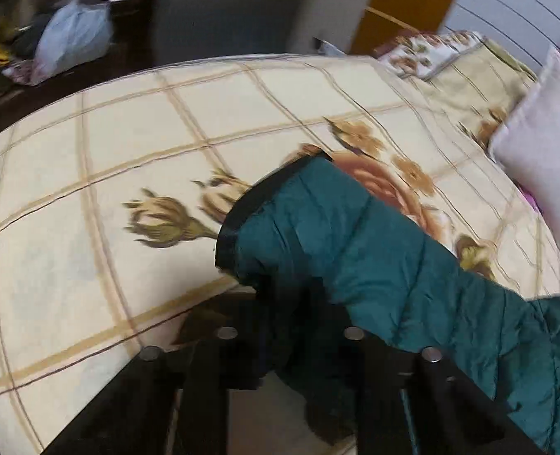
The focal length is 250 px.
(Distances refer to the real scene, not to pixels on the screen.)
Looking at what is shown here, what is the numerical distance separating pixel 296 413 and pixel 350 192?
0.119 meters

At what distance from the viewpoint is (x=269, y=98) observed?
9.10 inches

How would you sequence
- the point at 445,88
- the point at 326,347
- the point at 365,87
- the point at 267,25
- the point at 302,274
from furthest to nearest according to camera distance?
1. the point at 267,25
2. the point at 445,88
3. the point at 365,87
4. the point at 302,274
5. the point at 326,347

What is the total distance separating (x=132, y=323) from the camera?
0.323 ft

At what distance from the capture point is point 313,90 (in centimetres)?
26.0

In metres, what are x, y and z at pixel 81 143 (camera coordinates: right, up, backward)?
(-0.157, 0.064, -0.146)

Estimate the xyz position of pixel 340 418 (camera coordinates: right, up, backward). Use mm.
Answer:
(26, -87, -89)

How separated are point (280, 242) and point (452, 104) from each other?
0.621 metres

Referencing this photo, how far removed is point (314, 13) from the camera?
953mm

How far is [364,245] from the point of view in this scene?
128mm

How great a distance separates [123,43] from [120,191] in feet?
2.619

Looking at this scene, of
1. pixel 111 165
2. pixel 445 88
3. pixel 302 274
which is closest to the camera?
pixel 302 274

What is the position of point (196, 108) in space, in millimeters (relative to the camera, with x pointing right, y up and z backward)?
(-74, 104, -197)

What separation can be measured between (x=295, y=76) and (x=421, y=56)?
1.587 ft

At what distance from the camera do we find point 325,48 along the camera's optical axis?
3.381 ft

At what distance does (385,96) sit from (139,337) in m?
0.360

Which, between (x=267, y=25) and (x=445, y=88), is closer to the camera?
(x=445, y=88)

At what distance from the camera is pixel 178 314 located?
0.108 meters

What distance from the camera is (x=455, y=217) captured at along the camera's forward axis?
20.6cm

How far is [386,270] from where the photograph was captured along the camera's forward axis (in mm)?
126

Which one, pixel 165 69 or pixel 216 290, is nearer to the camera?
pixel 216 290

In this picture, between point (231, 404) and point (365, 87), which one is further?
point (365, 87)

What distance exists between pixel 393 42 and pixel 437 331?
0.695m
